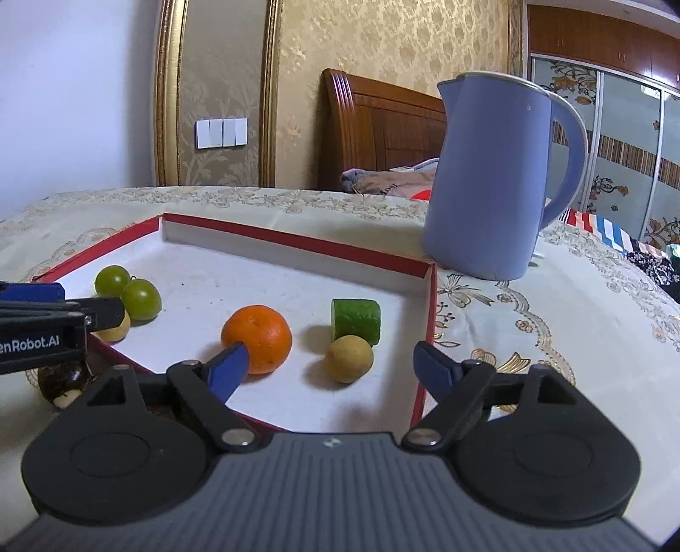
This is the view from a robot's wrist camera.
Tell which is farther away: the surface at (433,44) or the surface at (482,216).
The surface at (433,44)

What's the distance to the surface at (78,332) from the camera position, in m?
~0.109 m

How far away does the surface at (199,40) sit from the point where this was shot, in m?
~0.706 m

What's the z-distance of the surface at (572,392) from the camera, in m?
~0.063 m

